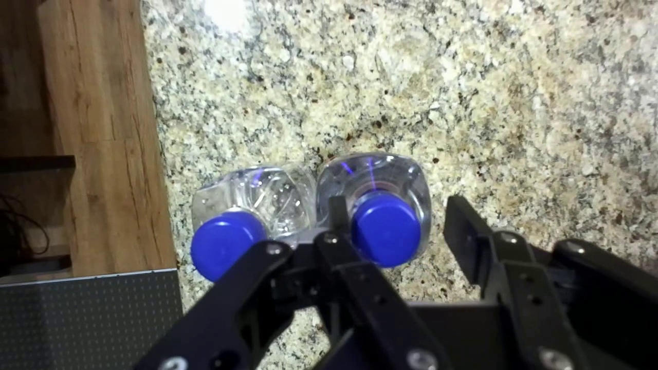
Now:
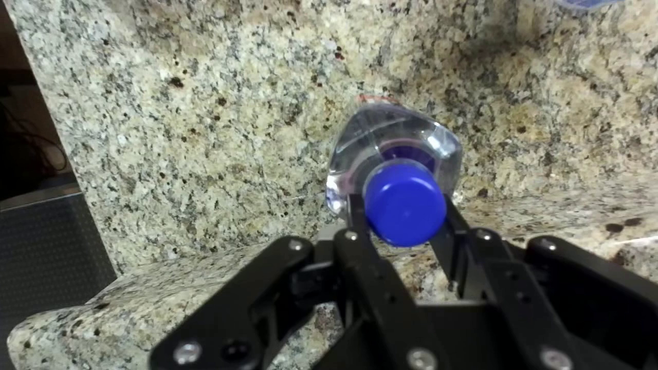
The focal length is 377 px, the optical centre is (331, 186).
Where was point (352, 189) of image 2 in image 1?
moved
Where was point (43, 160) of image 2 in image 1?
[22, 241]
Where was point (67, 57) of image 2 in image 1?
hidden
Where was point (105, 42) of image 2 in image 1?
hidden
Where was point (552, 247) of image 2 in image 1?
on the gripper
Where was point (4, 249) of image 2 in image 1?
out of view
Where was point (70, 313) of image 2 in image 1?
out of view
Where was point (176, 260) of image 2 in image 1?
out of view
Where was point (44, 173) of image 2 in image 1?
[20, 255]
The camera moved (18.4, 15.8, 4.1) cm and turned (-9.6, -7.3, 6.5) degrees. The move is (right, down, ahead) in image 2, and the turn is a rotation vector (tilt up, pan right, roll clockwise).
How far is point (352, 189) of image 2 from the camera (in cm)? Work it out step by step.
Match in image 1: it moved, so can't triangulate
Depth ≈ 17.8 cm
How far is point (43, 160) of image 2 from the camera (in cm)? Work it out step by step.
Match in image 1: (22, 241)
Lens distortion: small
Without the rotation = (22, 241) rotated by (9.6, 7.3, -6.5) degrees = (103, 204)
Disparity in x = 103 − 43 = 60 px
Pixels from centre = 103 − 331 = -228 px
Depth = (focal length × move right − pixels from centre × move ahead) ÷ disparity = (377 × 18.4 − (-228) × 4.1) ÷ 60 = (6936.8 − (-934.8)) ÷ 60 = 7871.6 ÷ 60 = 131.2 cm
